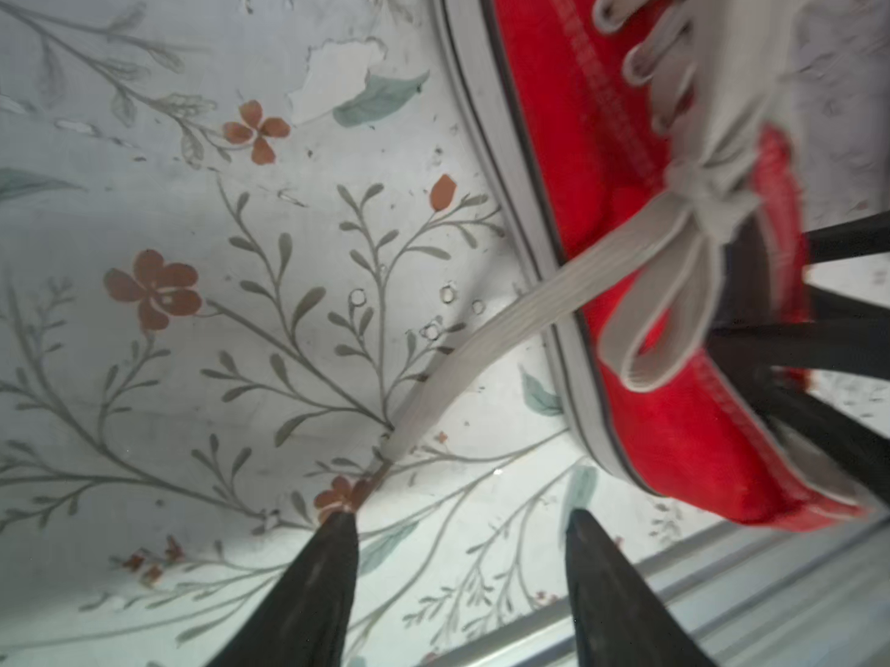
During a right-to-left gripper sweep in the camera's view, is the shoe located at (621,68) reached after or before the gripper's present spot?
before
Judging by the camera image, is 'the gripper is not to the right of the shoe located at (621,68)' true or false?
true
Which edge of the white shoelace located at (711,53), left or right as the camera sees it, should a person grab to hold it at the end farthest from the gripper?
right
